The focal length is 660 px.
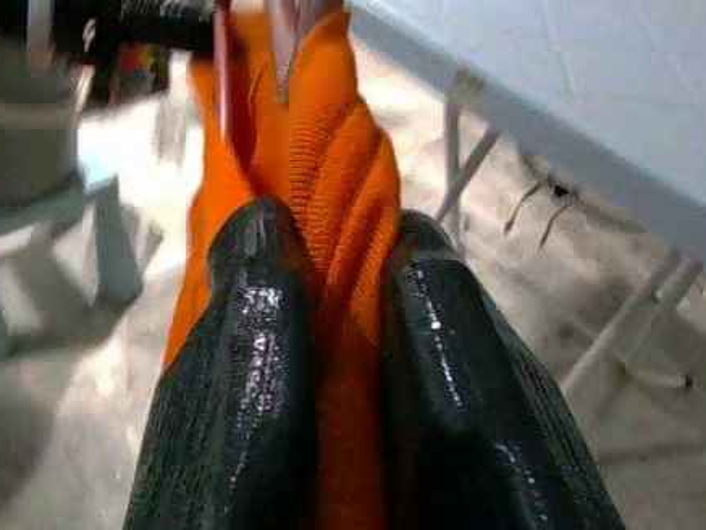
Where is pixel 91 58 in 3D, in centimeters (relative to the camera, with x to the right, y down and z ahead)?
(-14.0, -11.1, 33.4)

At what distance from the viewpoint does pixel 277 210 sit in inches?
3.17

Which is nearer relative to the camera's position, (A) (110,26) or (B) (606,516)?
(B) (606,516)

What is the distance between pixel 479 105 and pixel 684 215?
180 mm

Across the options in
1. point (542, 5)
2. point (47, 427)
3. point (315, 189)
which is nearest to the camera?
point (315, 189)

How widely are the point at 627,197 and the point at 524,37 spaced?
0.204 meters

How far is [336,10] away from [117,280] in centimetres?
116.4

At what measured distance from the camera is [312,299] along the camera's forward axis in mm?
73

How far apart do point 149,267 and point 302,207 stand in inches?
48.81

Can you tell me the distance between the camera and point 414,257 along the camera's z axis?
7.6 cm

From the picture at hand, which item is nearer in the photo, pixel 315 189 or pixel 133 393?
pixel 315 189

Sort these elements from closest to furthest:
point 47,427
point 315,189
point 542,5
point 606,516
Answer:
1. point 606,516
2. point 315,189
3. point 542,5
4. point 47,427

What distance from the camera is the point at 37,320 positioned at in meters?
1.137

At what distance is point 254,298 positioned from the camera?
0.065 meters

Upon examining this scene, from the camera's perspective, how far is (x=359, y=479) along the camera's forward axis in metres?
0.068

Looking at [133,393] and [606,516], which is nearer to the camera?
[606,516]

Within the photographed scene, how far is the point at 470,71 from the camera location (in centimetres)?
55.9

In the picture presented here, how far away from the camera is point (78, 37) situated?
1.070 ft

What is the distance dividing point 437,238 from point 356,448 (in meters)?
0.028

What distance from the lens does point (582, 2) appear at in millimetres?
719

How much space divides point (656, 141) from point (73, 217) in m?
0.853

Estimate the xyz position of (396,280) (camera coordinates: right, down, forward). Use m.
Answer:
(0.005, 0.002, 0.073)

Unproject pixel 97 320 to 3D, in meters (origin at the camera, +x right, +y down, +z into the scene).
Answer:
(-0.465, 0.102, 1.160)
